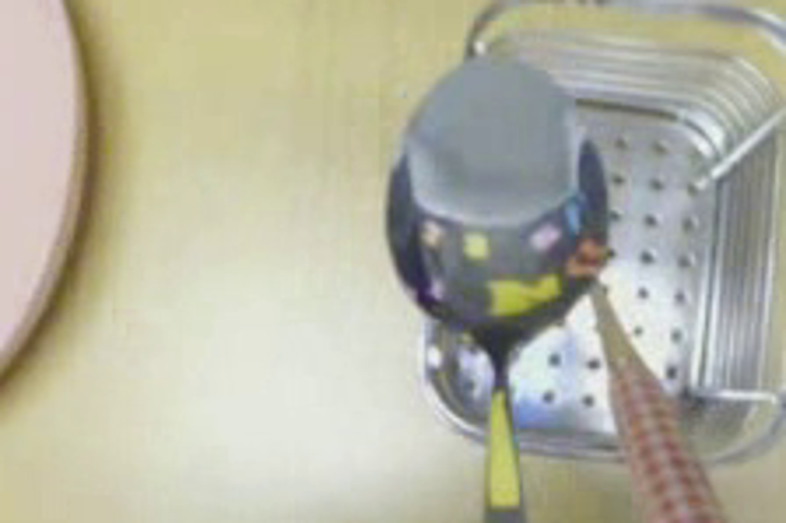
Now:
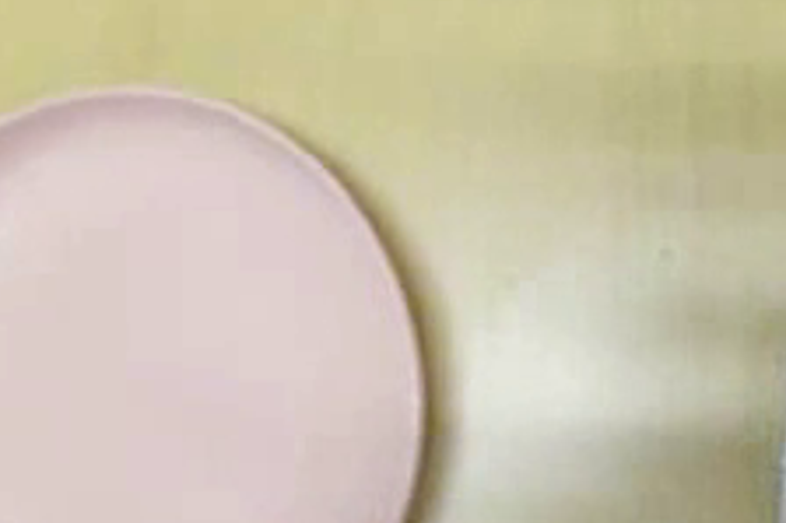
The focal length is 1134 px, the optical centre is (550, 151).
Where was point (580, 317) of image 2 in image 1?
[258, 101]
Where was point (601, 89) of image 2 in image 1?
out of view
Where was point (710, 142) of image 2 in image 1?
out of view
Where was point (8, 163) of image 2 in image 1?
out of view
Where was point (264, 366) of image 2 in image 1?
out of view
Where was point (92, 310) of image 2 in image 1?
out of view
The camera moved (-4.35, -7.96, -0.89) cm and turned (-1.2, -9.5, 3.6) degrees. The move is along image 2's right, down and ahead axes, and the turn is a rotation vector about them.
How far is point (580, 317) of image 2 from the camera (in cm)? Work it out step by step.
In image 1: (258, 101)
Lens distortion: too large to triangulate
Depth ≈ 34.5 cm
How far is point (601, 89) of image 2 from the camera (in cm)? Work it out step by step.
In image 1: out of view, so can't triangulate
Depth ≈ 36.2 cm
